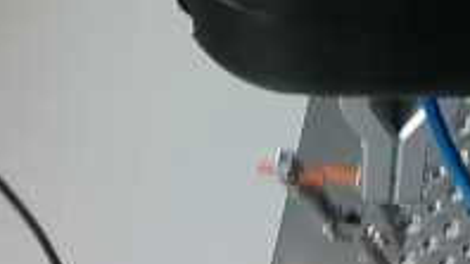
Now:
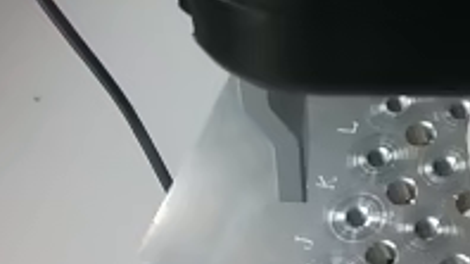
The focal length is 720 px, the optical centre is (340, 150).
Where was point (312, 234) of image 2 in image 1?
out of view
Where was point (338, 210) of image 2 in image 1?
out of view
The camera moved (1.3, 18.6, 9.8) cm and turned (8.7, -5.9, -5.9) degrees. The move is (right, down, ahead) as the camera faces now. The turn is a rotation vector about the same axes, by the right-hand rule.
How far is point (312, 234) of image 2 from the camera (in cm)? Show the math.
In image 1: out of view, so can't triangulate
Depth ≈ 20.1 cm
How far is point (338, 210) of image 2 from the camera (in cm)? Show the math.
In image 1: out of view, so can't triangulate
Depth ≈ 20.3 cm
